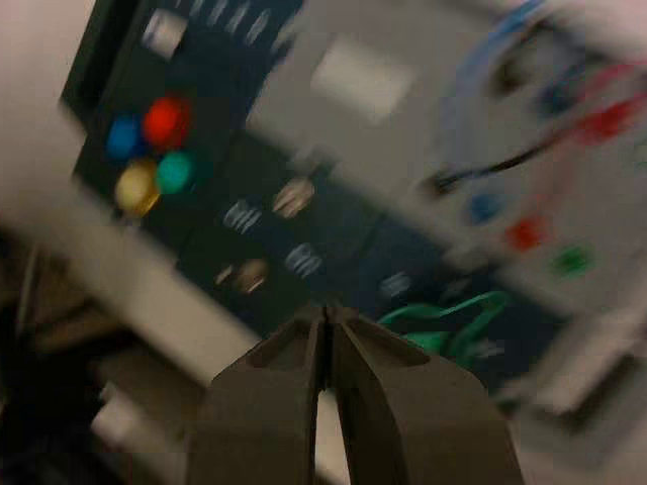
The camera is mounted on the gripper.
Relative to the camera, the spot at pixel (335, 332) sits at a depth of 11.8 cm.
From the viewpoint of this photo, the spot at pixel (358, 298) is 23.6 cm away.
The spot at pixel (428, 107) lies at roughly 22.2 cm from the camera.
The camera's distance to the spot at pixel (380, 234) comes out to 23.1 cm.
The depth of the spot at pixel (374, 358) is 9.4 cm.
